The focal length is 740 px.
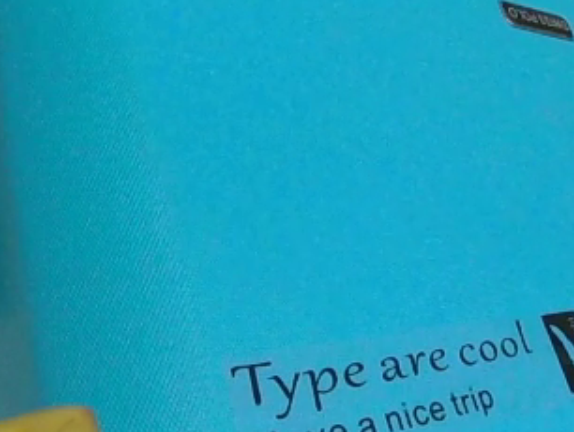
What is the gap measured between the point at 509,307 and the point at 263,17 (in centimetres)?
12.5

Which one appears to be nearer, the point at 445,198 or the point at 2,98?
the point at 2,98

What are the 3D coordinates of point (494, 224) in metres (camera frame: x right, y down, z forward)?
(0.073, 0.003, 0.254)

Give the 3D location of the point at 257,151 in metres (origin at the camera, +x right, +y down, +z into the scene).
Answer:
(-0.008, -0.019, 0.214)

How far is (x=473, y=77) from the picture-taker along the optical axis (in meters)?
0.289

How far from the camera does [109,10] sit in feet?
0.694

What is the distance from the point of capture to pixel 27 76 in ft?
0.676

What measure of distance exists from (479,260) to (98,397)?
12.9 centimetres

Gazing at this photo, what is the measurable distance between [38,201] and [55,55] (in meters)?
0.042

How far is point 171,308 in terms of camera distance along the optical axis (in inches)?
7.13

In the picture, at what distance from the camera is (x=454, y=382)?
8.38 inches

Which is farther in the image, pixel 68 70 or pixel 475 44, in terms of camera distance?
pixel 475 44

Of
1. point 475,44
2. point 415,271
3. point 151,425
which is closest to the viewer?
point 151,425

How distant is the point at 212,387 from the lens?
17.6 cm

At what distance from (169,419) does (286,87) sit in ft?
0.355

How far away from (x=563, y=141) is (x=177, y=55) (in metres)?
0.174

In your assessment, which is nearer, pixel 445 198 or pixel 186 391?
pixel 186 391

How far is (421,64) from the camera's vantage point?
0.273 meters

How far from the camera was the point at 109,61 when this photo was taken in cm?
20.4

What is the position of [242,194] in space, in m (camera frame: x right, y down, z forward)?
(-0.012, -0.006, 0.205)

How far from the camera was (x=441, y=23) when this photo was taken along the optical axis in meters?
0.294

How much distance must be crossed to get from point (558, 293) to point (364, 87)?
0.329 ft

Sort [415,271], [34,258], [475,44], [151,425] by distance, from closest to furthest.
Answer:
1. [151,425]
2. [34,258]
3. [415,271]
4. [475,44]
